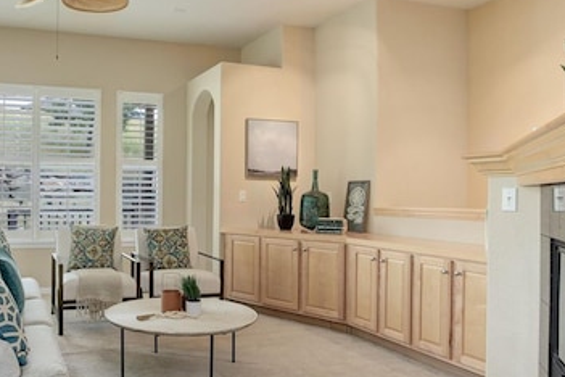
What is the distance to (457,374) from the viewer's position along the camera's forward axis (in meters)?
3.77

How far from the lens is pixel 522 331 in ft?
9.78

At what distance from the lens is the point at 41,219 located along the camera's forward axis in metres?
5.69

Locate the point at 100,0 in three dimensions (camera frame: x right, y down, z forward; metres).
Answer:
(-1.19, -1.23, 3.41)

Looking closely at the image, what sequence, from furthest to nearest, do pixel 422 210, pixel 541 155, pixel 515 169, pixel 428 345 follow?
1. pixel 422 210
2. pixel 428 345
3. pixel 515 169
4. pixel 541 155

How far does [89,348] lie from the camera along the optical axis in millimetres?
3847

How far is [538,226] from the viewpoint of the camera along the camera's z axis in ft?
9.42

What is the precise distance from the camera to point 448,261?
3.79 meters

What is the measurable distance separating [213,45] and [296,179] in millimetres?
2044

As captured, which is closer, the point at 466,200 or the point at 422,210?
the point at 422,210

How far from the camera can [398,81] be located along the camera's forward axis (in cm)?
536

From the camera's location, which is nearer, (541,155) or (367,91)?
(541,155)

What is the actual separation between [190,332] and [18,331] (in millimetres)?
1135

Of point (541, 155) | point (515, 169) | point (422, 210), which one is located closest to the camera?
point (541, 155)

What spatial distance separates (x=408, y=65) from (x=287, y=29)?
1.37m

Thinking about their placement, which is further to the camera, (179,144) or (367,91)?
(179,144)

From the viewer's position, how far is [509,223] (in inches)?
120

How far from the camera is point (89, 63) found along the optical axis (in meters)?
5.96

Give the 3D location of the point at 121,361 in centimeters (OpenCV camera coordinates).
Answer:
(-104, 112, 337)

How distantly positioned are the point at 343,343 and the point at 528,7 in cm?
330

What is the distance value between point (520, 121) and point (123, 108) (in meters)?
4.06

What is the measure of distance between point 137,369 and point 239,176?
276 cm

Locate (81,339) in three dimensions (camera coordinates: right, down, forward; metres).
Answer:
(-1.60, 1.20, 4.09)
